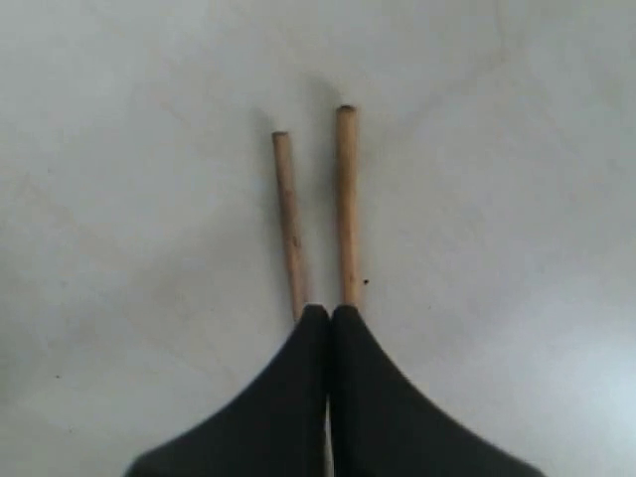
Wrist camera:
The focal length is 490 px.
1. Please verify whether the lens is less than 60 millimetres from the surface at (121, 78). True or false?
False
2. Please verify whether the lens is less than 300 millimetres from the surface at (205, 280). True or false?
True
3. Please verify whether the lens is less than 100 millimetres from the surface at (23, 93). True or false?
False
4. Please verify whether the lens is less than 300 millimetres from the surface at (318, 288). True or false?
True
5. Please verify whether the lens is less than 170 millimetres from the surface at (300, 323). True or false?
True
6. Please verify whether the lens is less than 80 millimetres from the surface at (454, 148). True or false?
False
